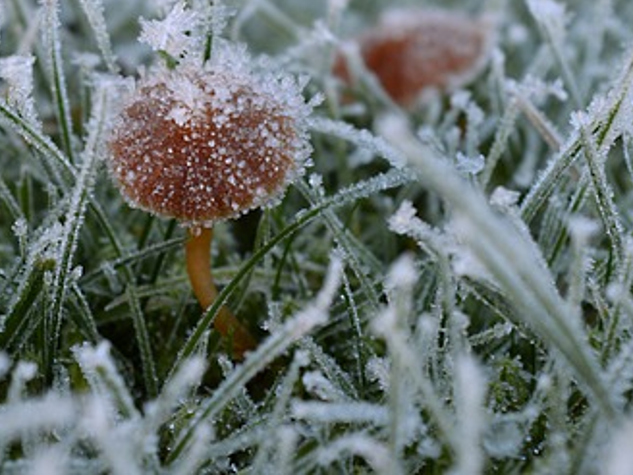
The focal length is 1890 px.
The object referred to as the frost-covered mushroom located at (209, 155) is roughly 1.1 in long.
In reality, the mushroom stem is 0.1 in wide.
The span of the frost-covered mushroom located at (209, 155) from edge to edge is 0.7 in.
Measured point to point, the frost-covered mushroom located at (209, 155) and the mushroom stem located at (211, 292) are 0.8 in apart.
